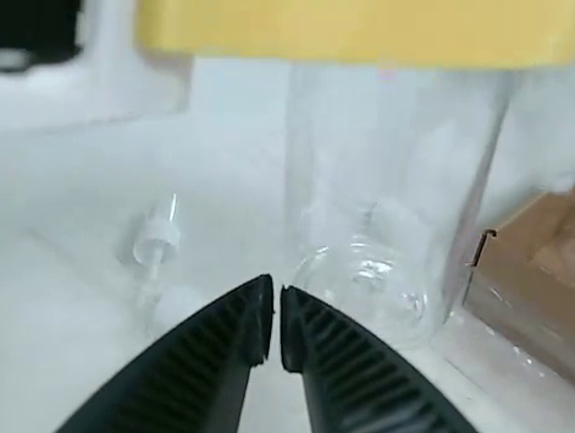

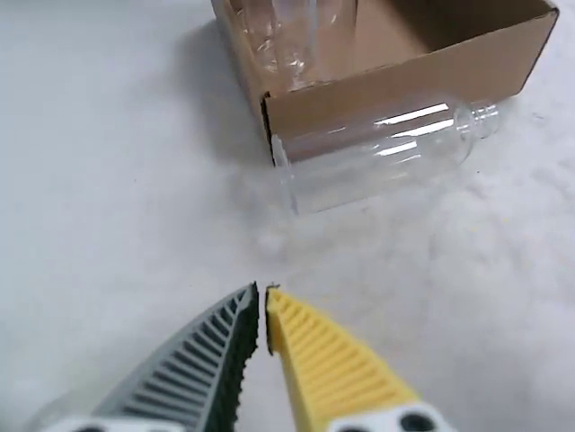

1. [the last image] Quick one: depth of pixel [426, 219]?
8.2 inches
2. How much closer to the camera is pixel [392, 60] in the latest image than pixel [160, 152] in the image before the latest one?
4.6 inches
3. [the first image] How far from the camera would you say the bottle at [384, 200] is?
13.4 inches
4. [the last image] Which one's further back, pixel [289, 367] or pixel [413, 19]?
pixel [413, 19]
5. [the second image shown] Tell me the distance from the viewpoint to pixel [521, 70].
8.6 inches
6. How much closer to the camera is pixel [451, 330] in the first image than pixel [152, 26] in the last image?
1.7 inches
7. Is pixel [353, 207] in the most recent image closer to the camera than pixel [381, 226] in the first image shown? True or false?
true
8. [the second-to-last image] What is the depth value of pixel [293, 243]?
12.3 inches
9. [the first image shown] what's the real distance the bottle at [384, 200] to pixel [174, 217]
5.1 inches
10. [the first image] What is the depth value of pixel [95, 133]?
15.7 inches
